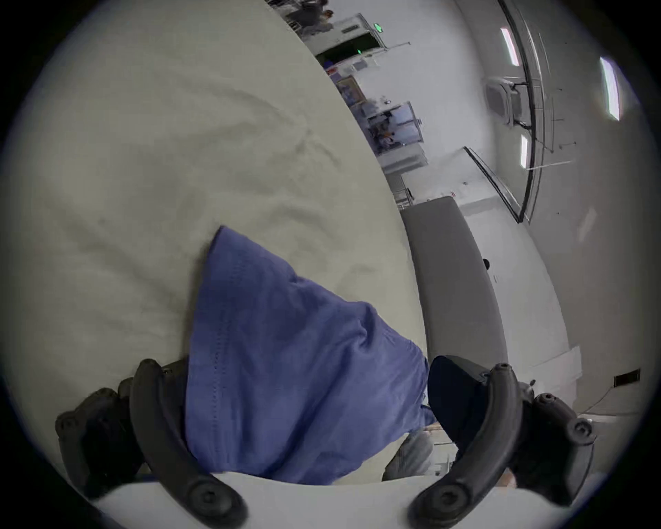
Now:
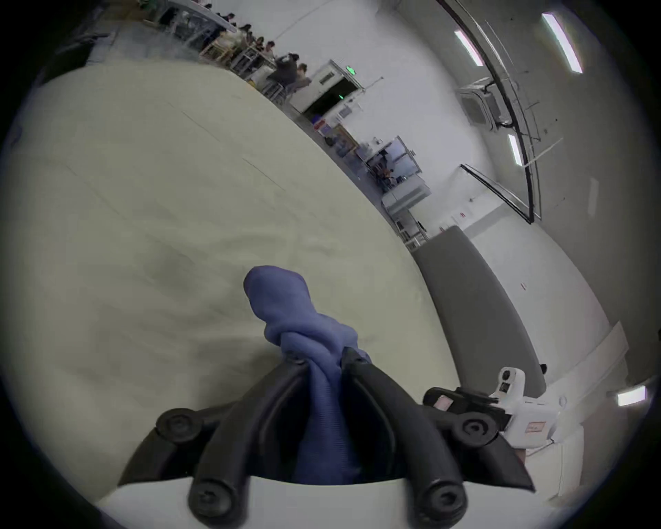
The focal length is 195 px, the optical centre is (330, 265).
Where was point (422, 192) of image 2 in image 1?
[418, 161]
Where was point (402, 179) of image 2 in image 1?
[401, 144]
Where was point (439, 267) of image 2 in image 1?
[426, 231]
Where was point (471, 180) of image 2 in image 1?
[471, 164]
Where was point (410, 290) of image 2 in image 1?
[398, 242]
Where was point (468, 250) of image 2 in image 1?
[458, 222]
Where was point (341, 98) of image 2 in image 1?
[359, 52]
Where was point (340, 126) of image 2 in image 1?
[352, 78]
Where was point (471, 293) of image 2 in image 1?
[453, 264]
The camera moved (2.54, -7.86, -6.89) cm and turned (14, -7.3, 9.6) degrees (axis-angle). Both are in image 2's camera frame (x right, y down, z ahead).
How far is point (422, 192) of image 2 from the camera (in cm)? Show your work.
In image 1: (418, 161)
Lens distortion: too large to triangulate
Depth by eye ≈ 618.6 cm
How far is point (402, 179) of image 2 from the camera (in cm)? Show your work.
In image 1: (401, 144)
Lens distortion: too large to triangulate
Depth by eye ≈ 744.6 cm
